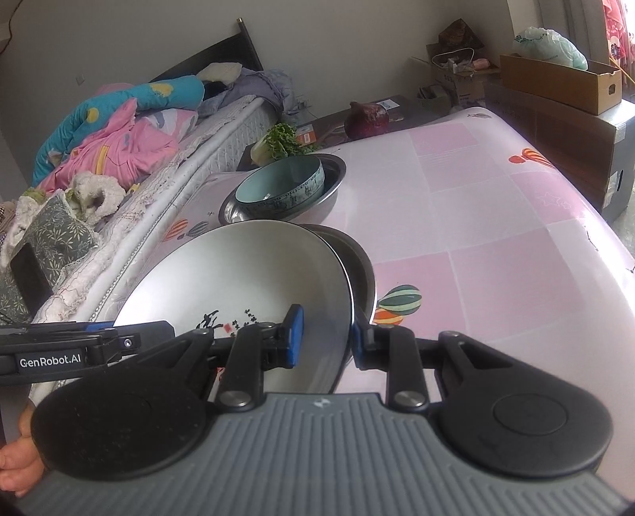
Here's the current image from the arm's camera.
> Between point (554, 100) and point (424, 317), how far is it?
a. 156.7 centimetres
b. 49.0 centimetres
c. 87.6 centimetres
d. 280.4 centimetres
c
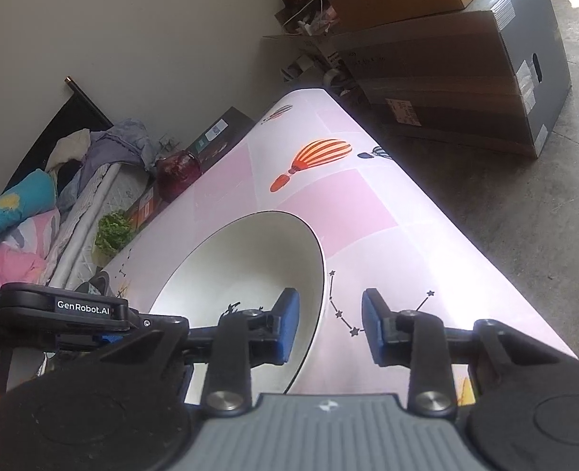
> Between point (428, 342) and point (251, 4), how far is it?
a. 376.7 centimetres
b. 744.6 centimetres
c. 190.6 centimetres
c
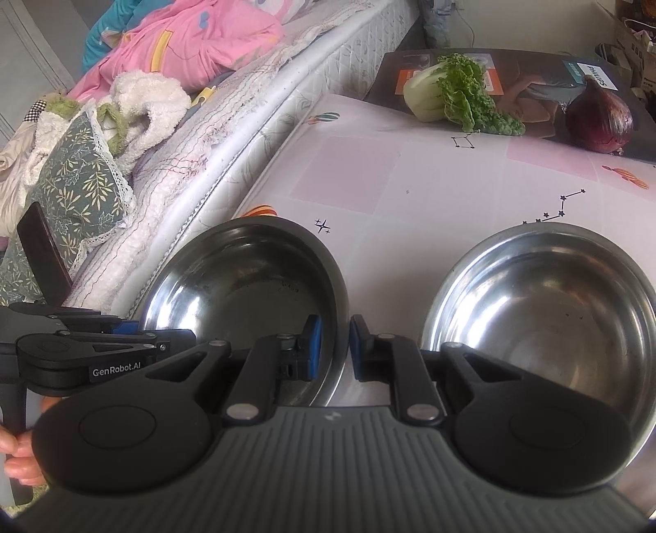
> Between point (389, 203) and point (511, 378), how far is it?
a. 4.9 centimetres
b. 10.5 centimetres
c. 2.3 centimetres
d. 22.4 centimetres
d
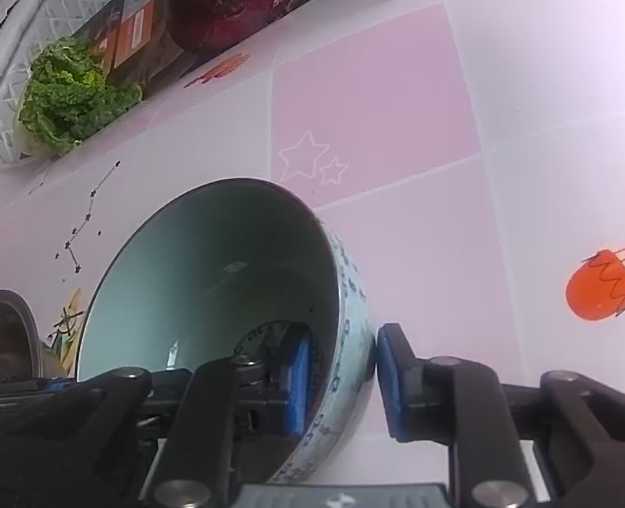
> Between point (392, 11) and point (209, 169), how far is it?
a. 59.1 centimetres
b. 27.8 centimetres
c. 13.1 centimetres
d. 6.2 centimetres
c
